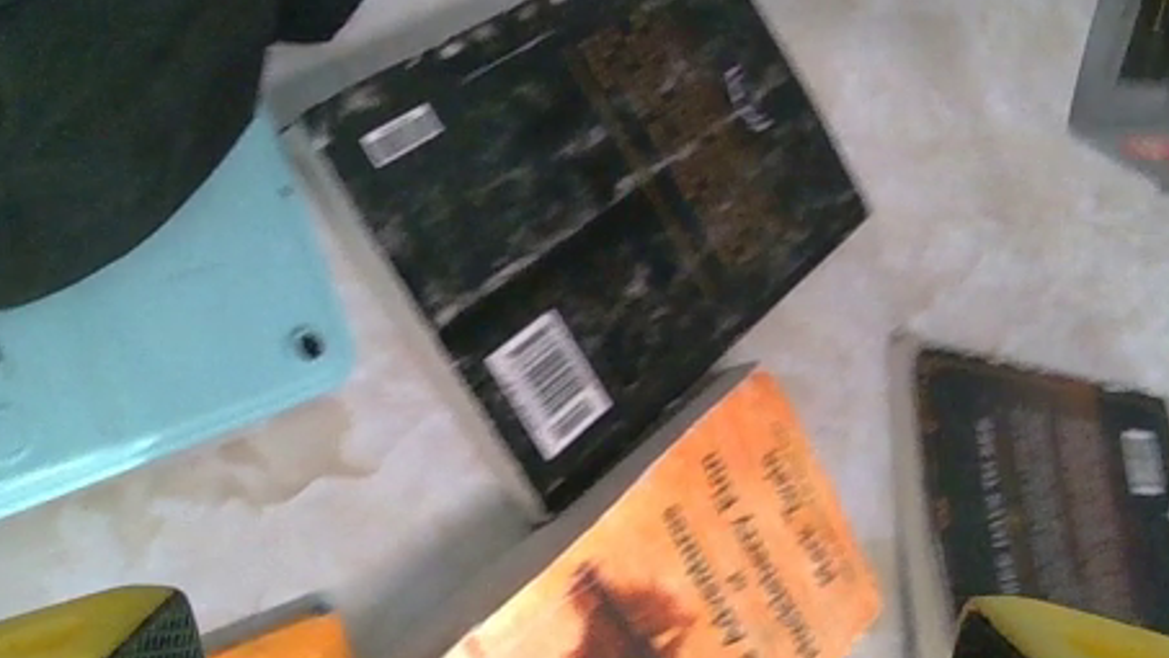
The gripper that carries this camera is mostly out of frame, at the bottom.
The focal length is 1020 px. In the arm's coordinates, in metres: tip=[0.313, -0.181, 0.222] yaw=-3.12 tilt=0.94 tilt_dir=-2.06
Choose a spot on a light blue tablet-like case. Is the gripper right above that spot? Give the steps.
Light blue tablet-like case: pixel (212, 329)
Spot straight below the gripper: (117, 622)
Gap right in the image: about 0.010 m
Gap up in the image: about 0.075 m
Image right, in the arm's axes = (cos(yaw), sin(yaw)) = (cos(-3.12), sin(-3.12)) = (-1.000, -0.022)
Image up, in the arm's axes = (-sin(yaw), cos(yaw)) = (0.022, -1.000)
Move = gap right * image right + gap up * image up = 0.010 * (-1.000, -0.022) + 0.075 * (0.022, -1.000) = (-0.008, -0.075) m
Goal = tip + move = (0.313, -0.181) + (-0.008, -0.075) = (0.305, -0.256) m
Length of the move = sqrt((-0.008)^2 + (-0.075)^2) = 0.075 m
Lined up (within 0.02 m)? 0.075 >= 0.02, so no
